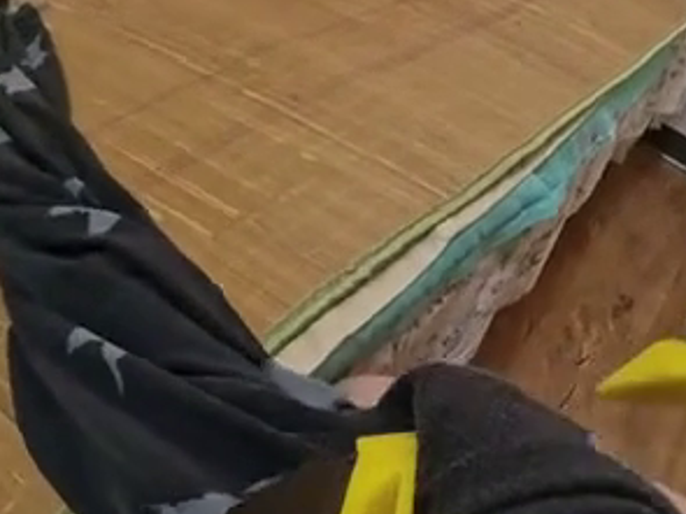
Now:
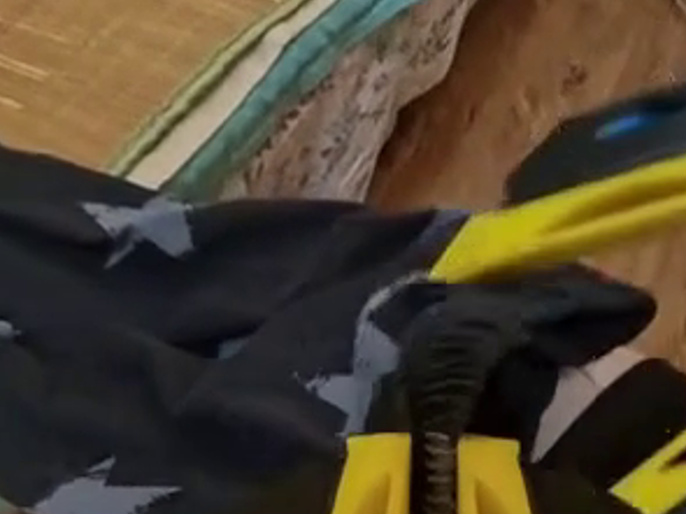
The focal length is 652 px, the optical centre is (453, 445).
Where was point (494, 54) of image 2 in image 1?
[556, 276]
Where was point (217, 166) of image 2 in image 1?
[384, 332]
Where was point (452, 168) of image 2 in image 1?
[513, 368]
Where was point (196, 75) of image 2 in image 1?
[377, 249]
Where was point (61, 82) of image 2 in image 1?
[250, 224]
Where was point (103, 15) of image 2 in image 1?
[289, 174]
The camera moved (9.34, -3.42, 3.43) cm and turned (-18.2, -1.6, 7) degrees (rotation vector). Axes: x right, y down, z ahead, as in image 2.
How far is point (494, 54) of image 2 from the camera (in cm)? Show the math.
Same point in image 1: (556, 276)
Lens distortion: too large to triangulate
Estimated depth ≈ 103.1 cm
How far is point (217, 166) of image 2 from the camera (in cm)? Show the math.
Same point in image 1: (384, 332)
Lens distortion: too large to triangulate
Estimated depth ≈ 36.9 cm
